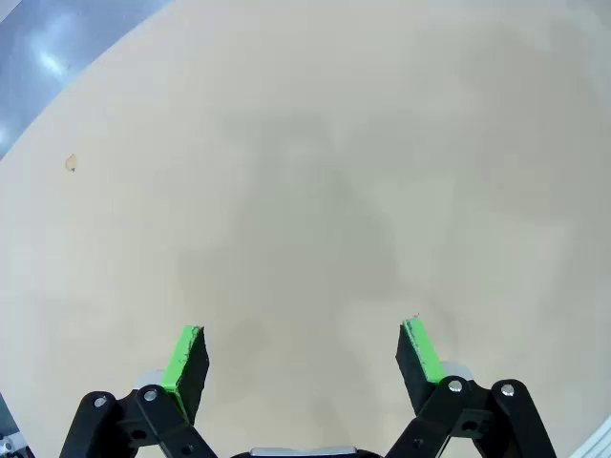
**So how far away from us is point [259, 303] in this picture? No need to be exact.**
24cm

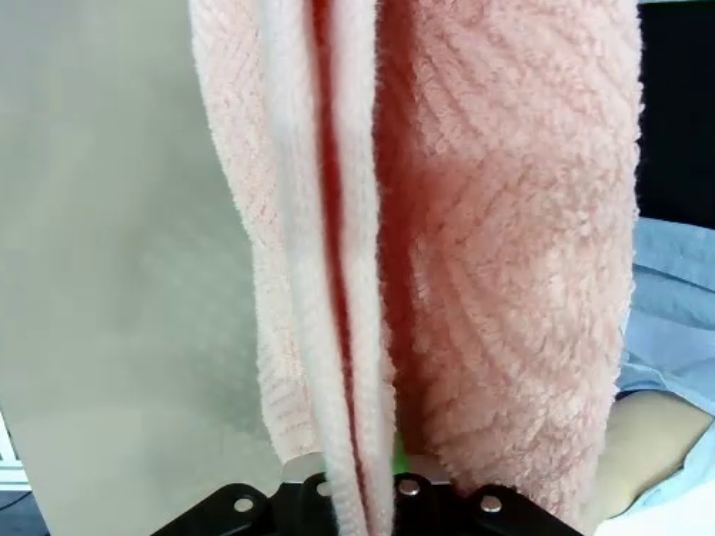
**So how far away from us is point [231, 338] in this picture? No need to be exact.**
51cm

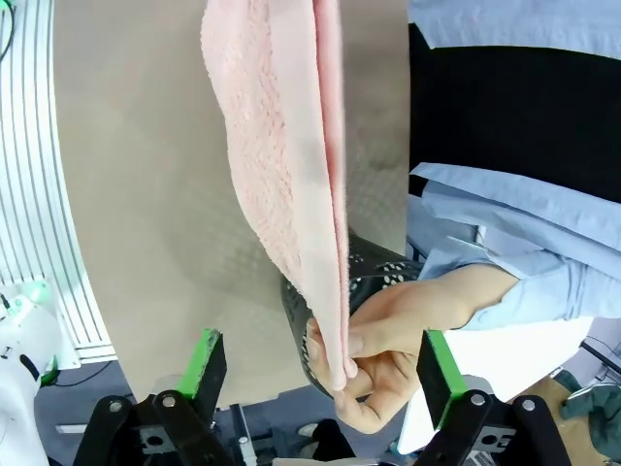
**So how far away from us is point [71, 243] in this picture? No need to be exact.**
60cm

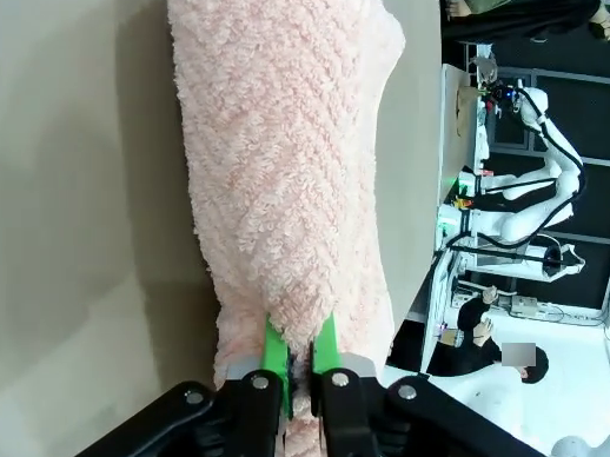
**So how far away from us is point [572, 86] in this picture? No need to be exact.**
364cm

